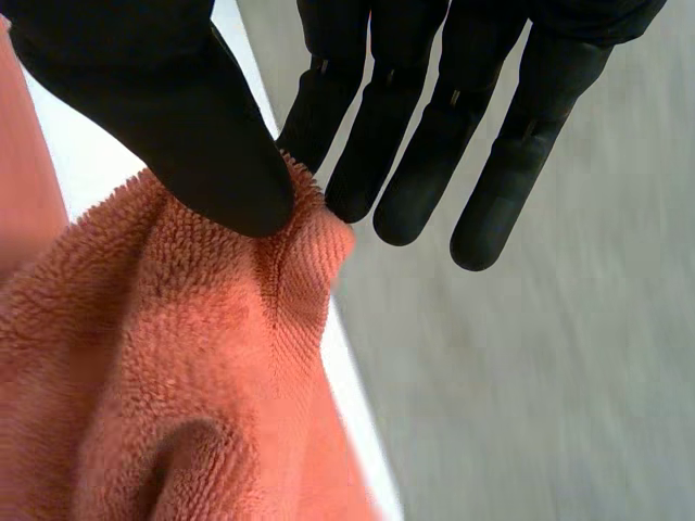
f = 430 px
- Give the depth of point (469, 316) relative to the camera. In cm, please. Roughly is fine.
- ~59cm
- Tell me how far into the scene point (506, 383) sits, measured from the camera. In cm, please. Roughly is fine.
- ~57cm
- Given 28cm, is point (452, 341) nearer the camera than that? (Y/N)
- N
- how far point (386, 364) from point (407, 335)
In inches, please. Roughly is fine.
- ~2in
